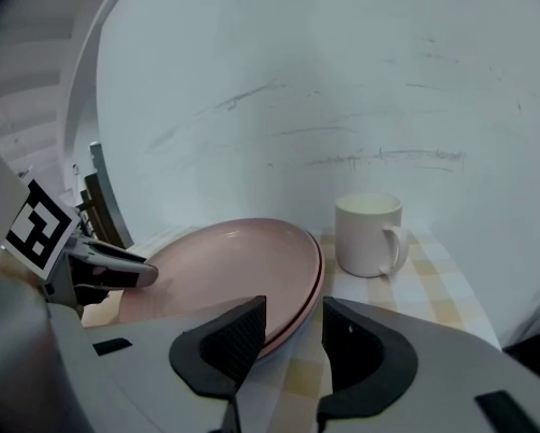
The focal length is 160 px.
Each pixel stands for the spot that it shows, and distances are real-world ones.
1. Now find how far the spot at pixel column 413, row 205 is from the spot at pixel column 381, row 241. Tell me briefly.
I'd say 16.1 cm.
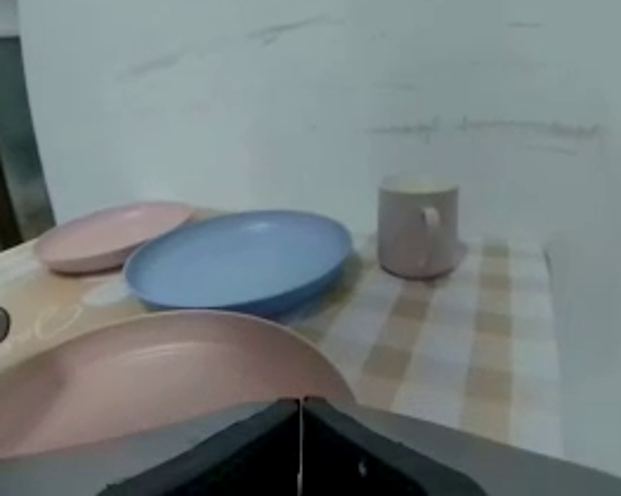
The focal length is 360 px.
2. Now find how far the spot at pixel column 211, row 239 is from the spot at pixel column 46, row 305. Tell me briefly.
I'd say 21.9 cm.
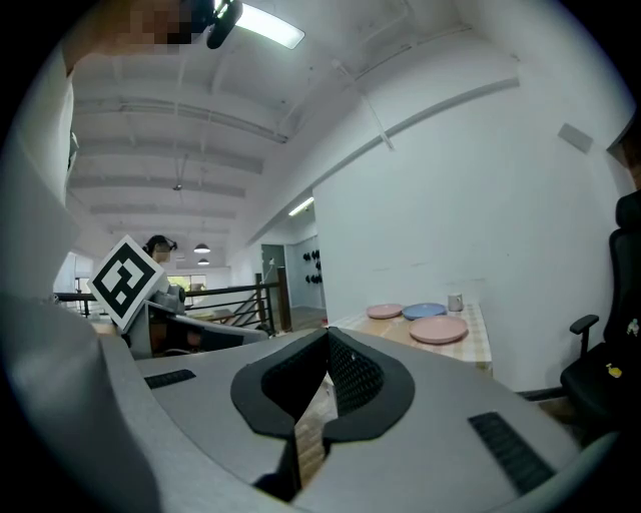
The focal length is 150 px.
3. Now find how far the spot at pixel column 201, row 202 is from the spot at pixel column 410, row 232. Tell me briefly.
I'd say 546.5 cm.
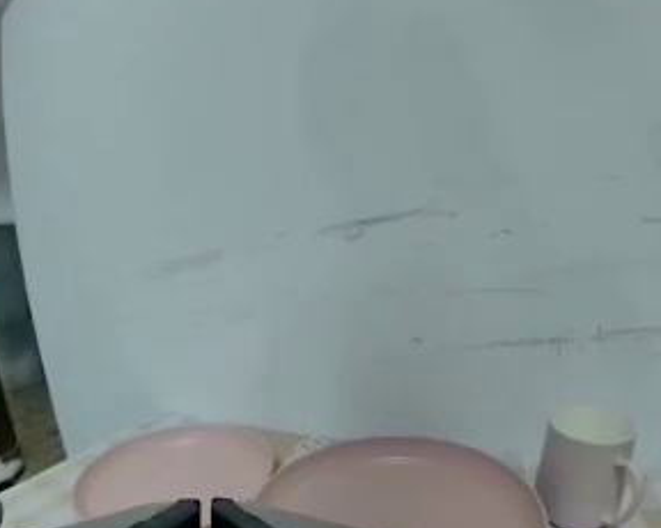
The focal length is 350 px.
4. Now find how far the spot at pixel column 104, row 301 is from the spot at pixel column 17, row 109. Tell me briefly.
I'd say 73.8 cm.
